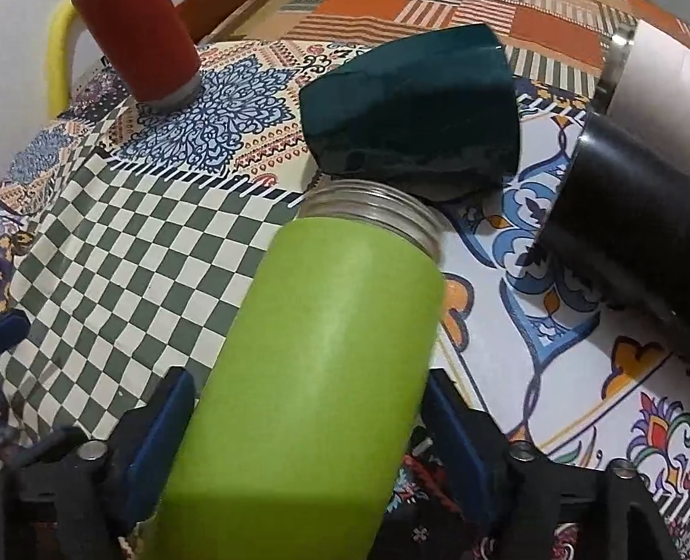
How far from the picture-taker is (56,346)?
168 millimetres

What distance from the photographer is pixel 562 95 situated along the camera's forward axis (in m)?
0.199

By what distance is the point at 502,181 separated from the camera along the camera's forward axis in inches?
6.63

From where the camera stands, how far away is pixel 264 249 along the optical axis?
0.175m

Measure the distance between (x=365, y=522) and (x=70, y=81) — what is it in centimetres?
135.1

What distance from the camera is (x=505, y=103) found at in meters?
0.118

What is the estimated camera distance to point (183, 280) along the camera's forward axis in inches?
6.84

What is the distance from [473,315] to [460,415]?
6.3cm

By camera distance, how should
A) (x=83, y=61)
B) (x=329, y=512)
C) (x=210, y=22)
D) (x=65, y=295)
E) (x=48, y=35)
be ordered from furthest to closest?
(x=83, y=61), (x=48, y=35), (x=210, y=22), (x=65, y=295), (x=329, y=512)

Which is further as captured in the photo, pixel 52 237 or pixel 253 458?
pixel 52 237

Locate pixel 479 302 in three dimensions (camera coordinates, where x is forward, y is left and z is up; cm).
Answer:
(14.9, -5.5, -0.9)

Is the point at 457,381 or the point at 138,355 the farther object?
the point at 138,355

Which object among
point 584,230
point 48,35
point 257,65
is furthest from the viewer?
point 48,35

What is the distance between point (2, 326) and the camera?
0.120 metres

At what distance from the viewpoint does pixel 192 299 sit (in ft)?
0.553

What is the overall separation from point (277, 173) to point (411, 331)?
130 mm

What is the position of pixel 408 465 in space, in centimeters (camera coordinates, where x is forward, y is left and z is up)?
(12.4, -2.4, -6.7)

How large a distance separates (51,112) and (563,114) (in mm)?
1301

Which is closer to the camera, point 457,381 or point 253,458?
point 253,458

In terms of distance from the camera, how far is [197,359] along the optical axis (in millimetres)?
154

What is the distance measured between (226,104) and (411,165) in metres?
0.160

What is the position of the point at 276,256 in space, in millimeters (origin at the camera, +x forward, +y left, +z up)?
(112, 21, 7)

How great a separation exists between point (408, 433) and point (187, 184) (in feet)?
0.601
